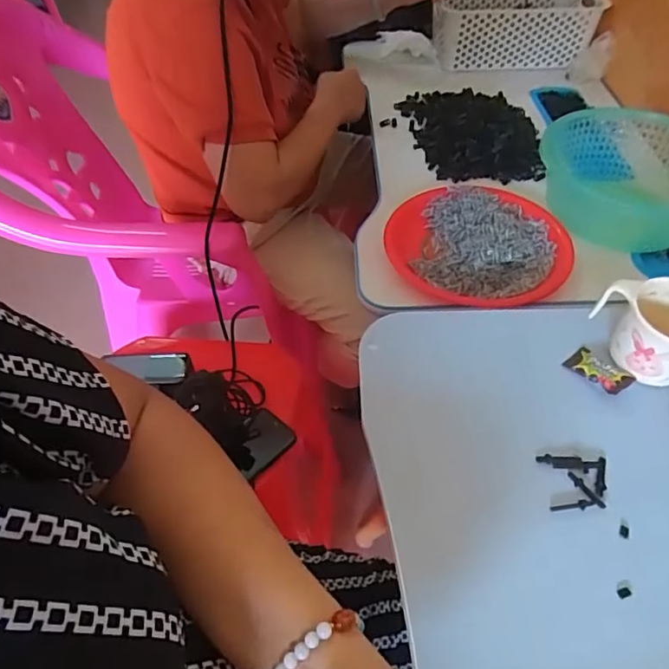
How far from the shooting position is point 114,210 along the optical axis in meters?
1.166

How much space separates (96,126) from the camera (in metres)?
1.255

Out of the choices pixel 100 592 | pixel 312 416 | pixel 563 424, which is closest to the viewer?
pixel 100 592

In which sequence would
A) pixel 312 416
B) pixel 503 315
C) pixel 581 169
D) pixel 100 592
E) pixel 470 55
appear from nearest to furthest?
pixel 100 592, pixel 503 315, pixel 581 169, pixel 470 55, pixel 312 416

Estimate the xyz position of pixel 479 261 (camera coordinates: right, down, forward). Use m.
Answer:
(0.179, -0.090, 0.663)

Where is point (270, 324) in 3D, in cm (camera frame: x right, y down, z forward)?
(-12.0, -1.9, 101.5)

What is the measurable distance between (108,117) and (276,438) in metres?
0.907

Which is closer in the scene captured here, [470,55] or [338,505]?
[470,55]

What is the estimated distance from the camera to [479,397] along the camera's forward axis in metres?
0.475

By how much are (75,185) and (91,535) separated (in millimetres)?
1064

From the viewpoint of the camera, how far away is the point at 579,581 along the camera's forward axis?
1.285 feet

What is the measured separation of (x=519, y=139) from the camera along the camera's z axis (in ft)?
2.843

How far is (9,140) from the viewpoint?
951 millimetres

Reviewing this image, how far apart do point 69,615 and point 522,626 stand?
1.010 ft

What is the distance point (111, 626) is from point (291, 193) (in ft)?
2.213

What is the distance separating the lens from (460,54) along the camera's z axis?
1.047 m

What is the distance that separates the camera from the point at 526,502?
424 mm

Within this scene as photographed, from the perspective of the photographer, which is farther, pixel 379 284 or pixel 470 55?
pixel 470 55

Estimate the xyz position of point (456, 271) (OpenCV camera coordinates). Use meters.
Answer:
(0.152, -0.078, 0.669)

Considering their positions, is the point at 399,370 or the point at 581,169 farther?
the point at 581,169

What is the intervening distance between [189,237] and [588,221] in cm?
55.4

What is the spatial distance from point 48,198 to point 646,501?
1001mm

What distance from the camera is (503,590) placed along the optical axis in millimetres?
392
